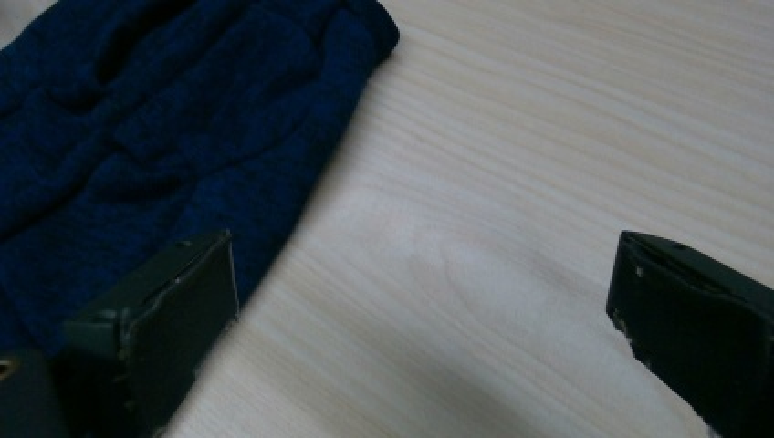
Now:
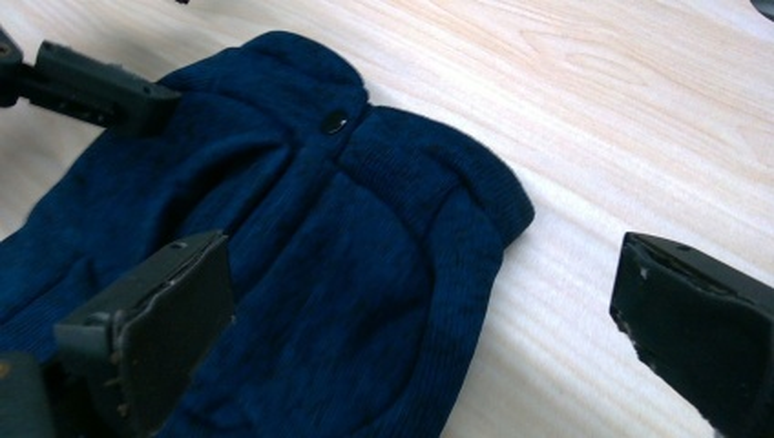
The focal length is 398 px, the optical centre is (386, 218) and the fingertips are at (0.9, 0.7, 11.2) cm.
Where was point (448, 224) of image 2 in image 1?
[333, 25]
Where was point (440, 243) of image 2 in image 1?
[329, 36]
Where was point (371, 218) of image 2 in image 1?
[278, 26]
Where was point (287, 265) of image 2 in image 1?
[217, 55]
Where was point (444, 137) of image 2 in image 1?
out of view
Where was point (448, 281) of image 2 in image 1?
[333, 55]
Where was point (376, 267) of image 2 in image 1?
[282, 50]
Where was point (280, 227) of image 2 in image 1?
[210, 26]
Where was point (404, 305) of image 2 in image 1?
[303, 76]
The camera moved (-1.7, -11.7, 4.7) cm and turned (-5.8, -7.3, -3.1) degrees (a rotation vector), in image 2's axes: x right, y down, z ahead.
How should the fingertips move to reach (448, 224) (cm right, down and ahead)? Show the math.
In image 1: (333, 25)
Lens distortion: small
With the camera's turn undone = (333, 25) rotated by (5.8, 7.3, 3.1) degrees = (395, -27)
Disparity in y = -27 - 224 = -251 px
Pixels from centre = -27 - 218 = -245 px
Depth = (focal length * move down - pixels from centre * move ahead) / disparity = (398 * (-11.7) - (-245) * 4.7) / (-251) = (-4656.6 - (-1151.5)) / (-251) = -3505.1 / (-251) = 14.0 cm
Right of the camera = (x - centre x) * depth / focal length = (448 - 386) * 14.0 / 398 = 2.2 cm
Down from the camera = (y - centre y) * depth / focal length = (224 - 218) * 14.0 / 398 = 0.2 cm
From the fingertips = (right, down, depth) - fingertips = (2.2, 0.2, 14.0) - (0.9, 0.7, 11.2) = (1.3, -0.5, 2.8) cm
Between the fingers? no
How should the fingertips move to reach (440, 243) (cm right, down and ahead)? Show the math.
In image 1: (329, 36)
Lens distortion: small
With the camera's turn undone = (329, 36) rotated by (5.8, 7.3, 3.1) degrees = (390, -15)
Disparity in y = -15 - 243 = -258 px
Pixels from centre = -15 - 218 = -233 px
Depth = (focal length * move down - pixels from centre * move ahead) / disparity = (398 * (-11.7) - (-233) * 4.7) / (-258) = (-4656.6 - (-1095.1)) / (-258) = -3561.5 / (-258) = 13.8 cm
Right of the camera = (x - centre x) * depth / focal length = (440 - 386) * 13.8 / 398 = 1.9 cm
Down from the camera = (y - centre y) * depth / focal length = (243 - 218) * 13.8 / 398 = 0.9 cm
From the fingertips = (right, down, depth) - fingertips = (1.9, 0.9, 13.8) - (0.9, 0.7, 11.2) = (1.0, 0.2, 2.6) cm
Between the fingers? no
